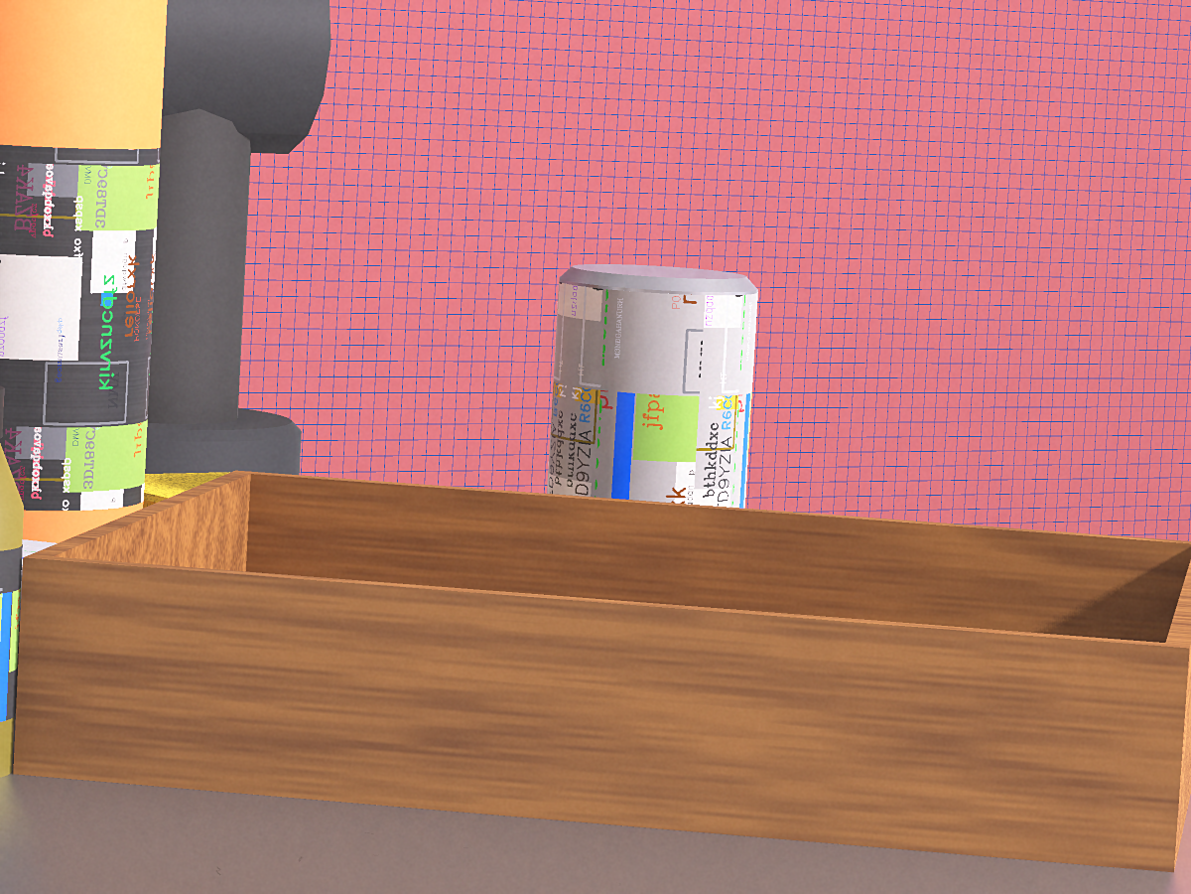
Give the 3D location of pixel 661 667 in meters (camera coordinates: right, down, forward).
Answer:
(0.017, 0.057, 1.232)

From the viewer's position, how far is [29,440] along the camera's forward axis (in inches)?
59.29

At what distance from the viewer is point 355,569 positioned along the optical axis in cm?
148.5

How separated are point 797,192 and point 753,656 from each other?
3406 mm

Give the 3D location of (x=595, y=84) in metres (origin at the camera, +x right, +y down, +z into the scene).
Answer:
(0.000, -0.340, 4.479)

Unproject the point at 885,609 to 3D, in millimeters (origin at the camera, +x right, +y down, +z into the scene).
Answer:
(89, 50, 1460)

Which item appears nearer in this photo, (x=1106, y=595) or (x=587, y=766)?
(x=587, y=766)

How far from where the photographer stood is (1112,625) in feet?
4.754

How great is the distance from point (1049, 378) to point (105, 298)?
3.353m

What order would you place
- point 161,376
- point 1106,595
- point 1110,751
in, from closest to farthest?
1. point 1110,751
2. point 1106,595
3. point 161,376

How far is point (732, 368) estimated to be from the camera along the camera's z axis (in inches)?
61.46

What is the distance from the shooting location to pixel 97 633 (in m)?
1.255

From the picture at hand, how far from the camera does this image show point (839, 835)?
1228 mm

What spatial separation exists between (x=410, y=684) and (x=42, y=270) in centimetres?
31.0

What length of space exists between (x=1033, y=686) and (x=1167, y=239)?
3.695 meters

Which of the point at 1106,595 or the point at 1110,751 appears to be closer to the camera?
the point at 1110,751

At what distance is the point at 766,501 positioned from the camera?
463.9 cm

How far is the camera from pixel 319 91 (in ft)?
6.104

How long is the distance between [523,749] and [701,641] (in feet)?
0.181

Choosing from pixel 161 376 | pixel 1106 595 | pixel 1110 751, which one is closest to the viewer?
pixel 1110 751

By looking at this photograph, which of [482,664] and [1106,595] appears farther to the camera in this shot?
[1106,595]

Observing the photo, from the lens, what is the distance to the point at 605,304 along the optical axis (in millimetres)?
1552

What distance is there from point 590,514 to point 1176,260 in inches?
136.53
